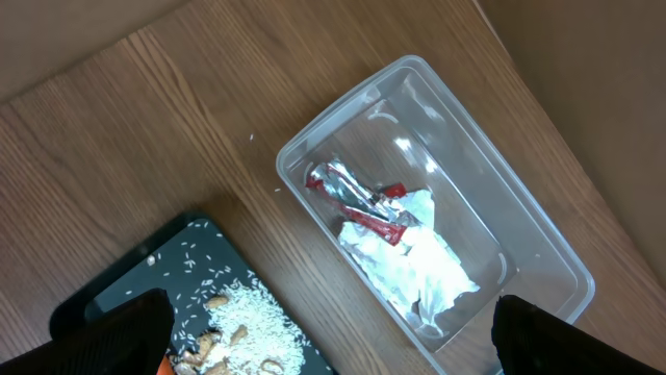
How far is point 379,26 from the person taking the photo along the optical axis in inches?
17.55

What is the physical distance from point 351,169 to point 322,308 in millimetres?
173

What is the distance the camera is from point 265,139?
16.22 inches

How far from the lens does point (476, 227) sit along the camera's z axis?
442 millimetres

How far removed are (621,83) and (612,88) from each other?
0.011 m

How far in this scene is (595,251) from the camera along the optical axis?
1.528 feet

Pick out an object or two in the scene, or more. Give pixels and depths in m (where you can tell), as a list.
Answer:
- black tray (124,281): 0.373 m
- clear tub (457,135)

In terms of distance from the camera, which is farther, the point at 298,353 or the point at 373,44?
the point at 373,44

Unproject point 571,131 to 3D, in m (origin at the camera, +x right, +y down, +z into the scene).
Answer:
(0.318, -0.076, 0.447)

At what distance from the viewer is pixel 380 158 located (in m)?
0.431

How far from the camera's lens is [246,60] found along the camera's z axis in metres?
0.416

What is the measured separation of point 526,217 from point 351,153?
20.8cm

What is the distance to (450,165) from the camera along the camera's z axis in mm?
422

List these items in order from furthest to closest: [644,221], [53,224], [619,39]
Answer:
[644,221]
[53,224]
[619,39]

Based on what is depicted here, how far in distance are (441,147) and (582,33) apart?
19.2 cm

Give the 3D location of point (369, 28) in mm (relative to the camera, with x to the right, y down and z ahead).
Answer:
(47, -211, 444)

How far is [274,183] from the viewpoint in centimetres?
40.9
